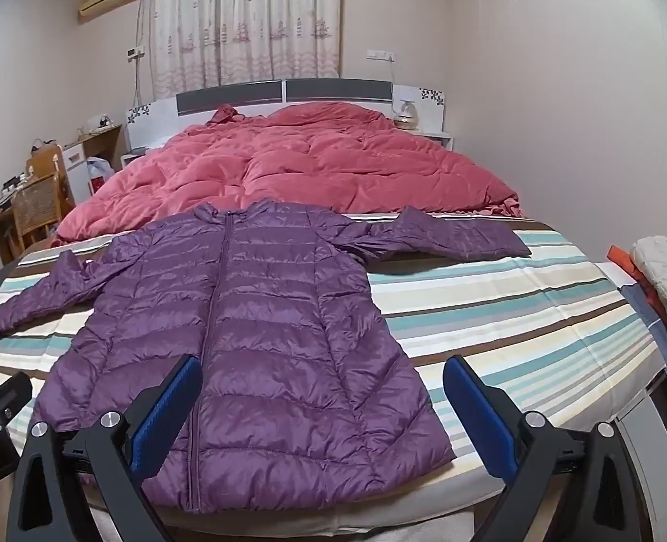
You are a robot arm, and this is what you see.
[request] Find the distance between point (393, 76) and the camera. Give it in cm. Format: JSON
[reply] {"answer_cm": 214}
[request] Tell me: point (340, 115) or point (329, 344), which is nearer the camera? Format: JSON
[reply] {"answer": "point (329, 344)"}
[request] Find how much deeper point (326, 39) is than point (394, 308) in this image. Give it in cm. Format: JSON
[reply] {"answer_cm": 146}
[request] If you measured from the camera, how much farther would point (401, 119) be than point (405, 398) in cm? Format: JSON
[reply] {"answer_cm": 199}
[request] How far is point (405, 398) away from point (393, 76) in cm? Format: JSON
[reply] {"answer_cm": 268}
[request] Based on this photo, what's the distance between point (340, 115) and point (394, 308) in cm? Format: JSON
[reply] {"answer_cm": 188}
